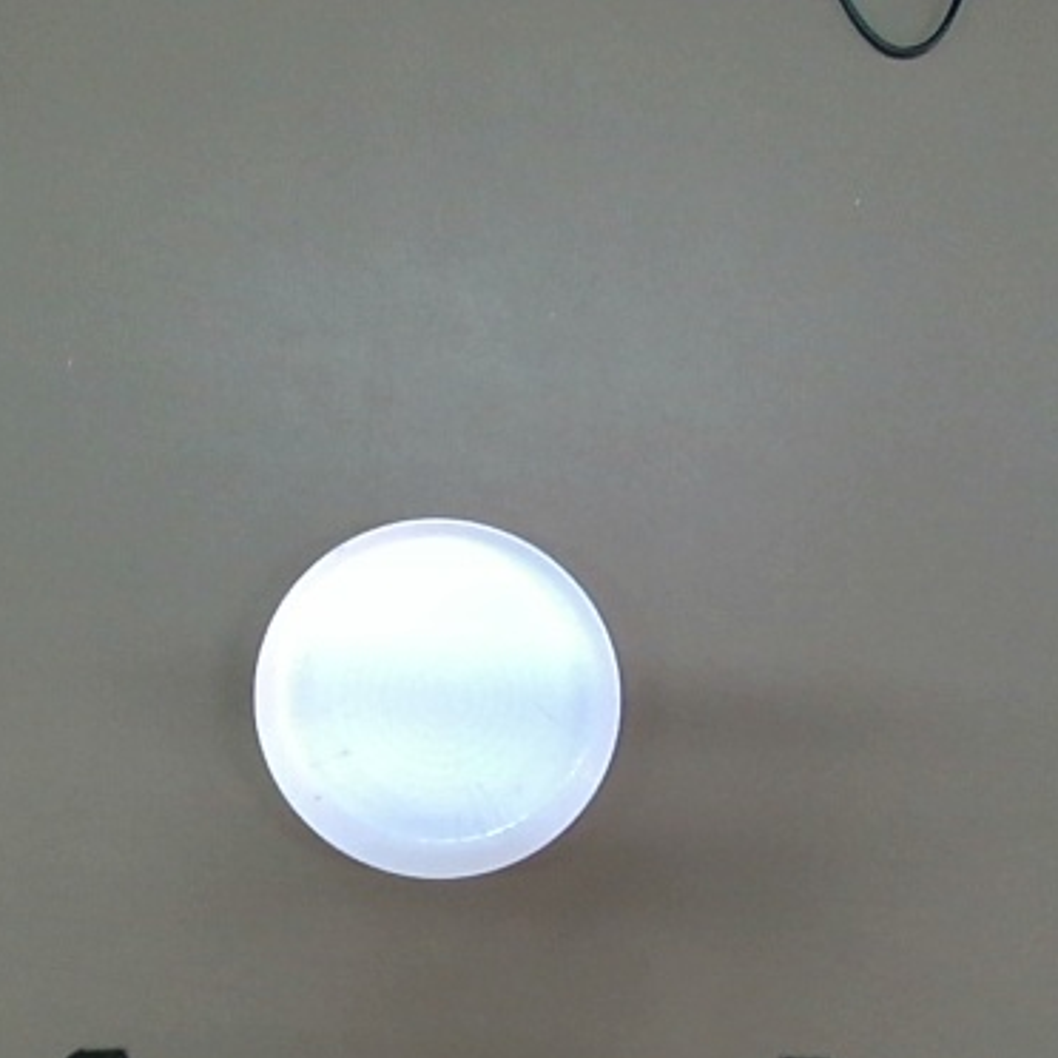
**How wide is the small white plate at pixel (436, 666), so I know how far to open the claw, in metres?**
The small white plate at pixel (436, 666): about 0.182 m.

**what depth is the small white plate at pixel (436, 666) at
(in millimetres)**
Looks like 559 mm.

